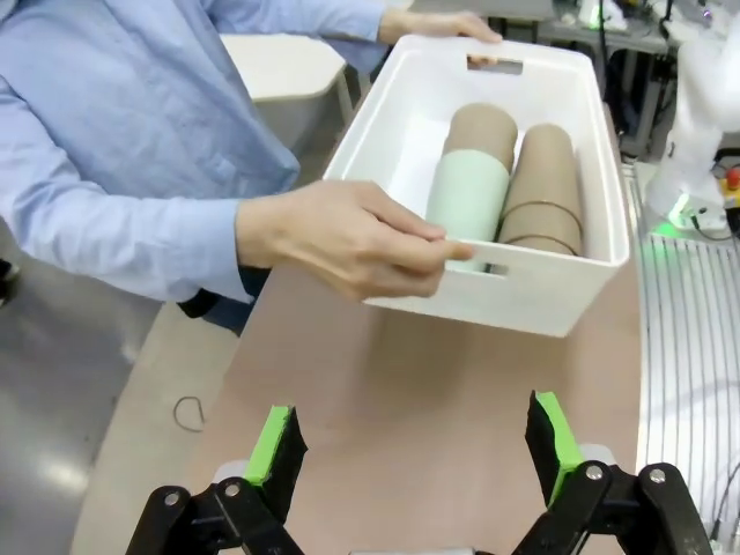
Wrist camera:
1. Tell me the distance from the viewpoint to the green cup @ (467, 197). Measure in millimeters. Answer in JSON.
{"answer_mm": 385}
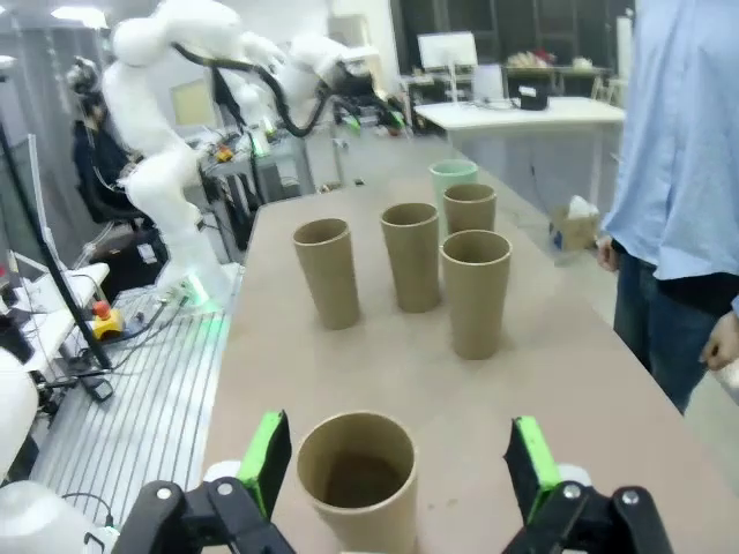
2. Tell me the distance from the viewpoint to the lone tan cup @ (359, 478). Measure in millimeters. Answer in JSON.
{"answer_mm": 339}
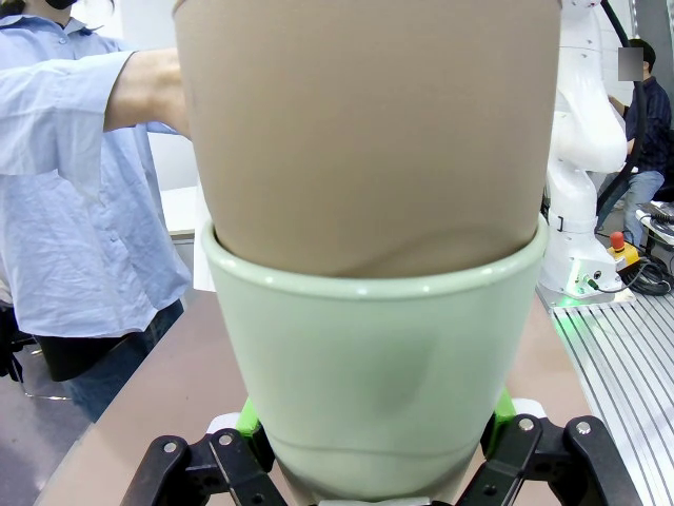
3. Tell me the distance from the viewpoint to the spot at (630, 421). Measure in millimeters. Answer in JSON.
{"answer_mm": 438}
